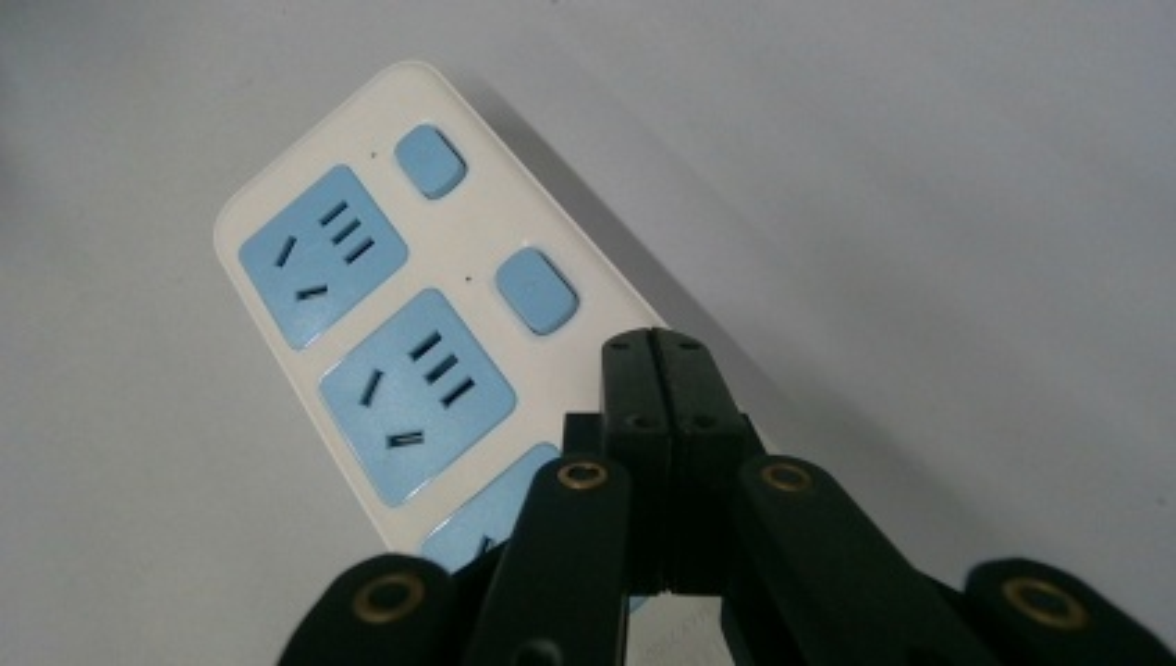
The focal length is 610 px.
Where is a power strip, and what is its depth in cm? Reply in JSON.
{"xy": [439, 301], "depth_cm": 12.8}
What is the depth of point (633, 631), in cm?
8.4
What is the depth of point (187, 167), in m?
0.195
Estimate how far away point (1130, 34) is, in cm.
13.8
